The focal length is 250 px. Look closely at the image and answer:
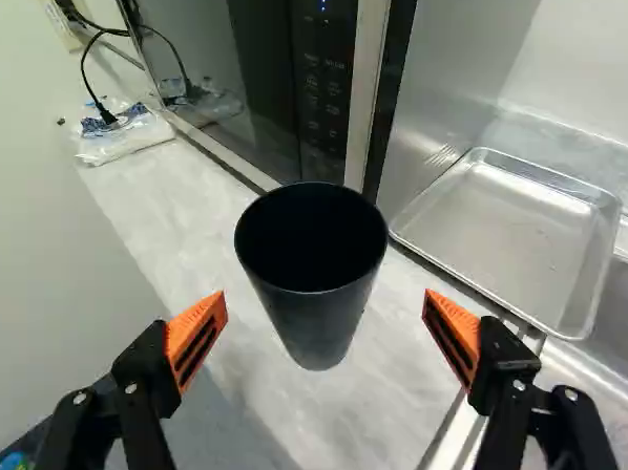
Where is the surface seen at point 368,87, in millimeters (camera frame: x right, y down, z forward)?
(38, -102, 175)

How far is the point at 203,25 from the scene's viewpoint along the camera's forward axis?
0.28 meters

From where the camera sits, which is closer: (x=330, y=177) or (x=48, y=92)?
(x=330, y=177)

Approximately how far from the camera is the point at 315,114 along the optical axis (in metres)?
0.23

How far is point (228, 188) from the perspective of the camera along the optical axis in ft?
1.50

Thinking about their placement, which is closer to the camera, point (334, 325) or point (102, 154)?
point (334, 325)

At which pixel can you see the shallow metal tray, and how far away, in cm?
(502,231), 36.4 cm

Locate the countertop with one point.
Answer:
(386, 408)

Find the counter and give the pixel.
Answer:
(365, 412)

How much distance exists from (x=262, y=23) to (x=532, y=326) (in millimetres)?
408

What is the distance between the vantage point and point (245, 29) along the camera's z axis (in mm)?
233

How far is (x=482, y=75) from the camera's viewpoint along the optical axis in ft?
1.00

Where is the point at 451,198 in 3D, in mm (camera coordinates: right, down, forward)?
(232, -61, 418)

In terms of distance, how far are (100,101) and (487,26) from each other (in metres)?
0.73

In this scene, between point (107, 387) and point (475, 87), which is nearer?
point (107, 387)

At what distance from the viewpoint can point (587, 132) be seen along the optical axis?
15.07 inches

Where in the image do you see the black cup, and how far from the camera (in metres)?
(318, 318), 0.141 metres

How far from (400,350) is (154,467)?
23.0 centimetres

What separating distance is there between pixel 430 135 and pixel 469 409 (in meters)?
0.28

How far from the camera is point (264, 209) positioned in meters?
0.17

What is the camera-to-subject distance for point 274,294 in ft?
0.42
